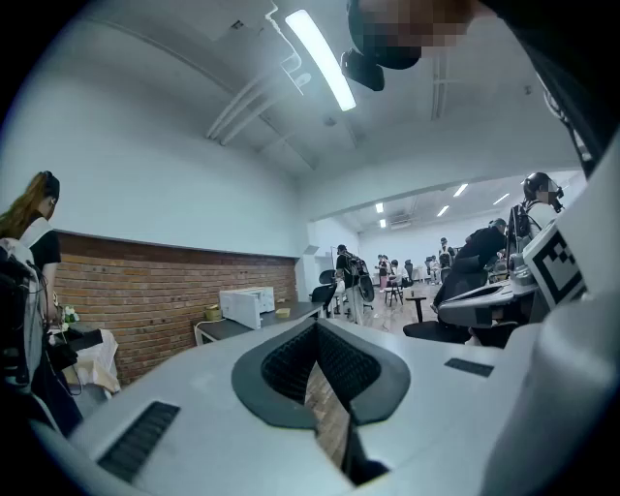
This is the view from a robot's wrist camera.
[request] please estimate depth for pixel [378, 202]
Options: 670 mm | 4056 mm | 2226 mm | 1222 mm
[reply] 2226 mm
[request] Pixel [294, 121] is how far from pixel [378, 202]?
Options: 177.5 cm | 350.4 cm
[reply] 177.5 cm
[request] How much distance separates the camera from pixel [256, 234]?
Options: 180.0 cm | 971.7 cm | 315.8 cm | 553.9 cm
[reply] 180.0 cm
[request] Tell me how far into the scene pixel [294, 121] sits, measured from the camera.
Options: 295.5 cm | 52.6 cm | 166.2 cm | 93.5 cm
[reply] 166.2 cm
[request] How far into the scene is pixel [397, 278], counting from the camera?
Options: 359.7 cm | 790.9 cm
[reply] 359.7 cm
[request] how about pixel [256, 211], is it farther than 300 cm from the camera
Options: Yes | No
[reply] No
